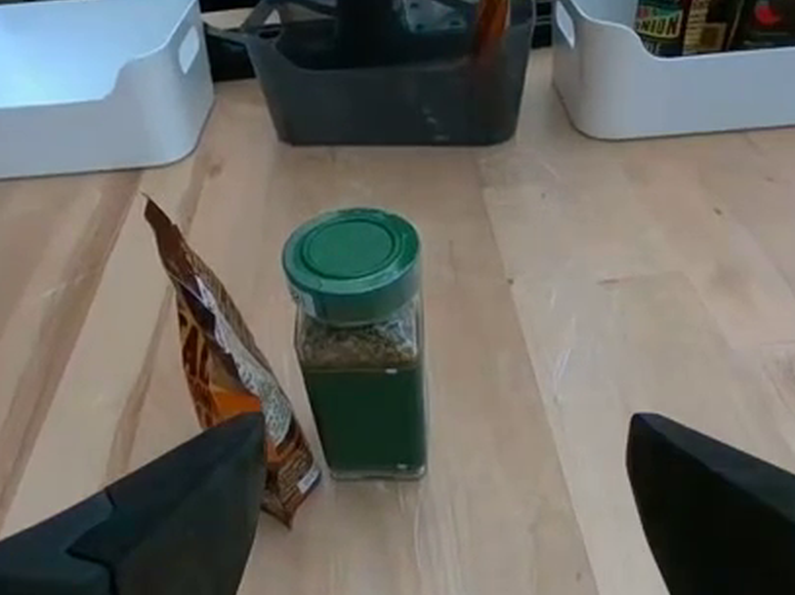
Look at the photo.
Viewing this image upside down (turned, not mirrored), which side of the green-lidded spice jar is the orange-brown packet located at <225, 373> on, left or right? right
If a gripper meant to grasp the rightmost of the orange-brown packet located at <225, 373> or the green-lidded spice jar in the image slipped onto the other one, which did it end up grasping? the orange-brown packet
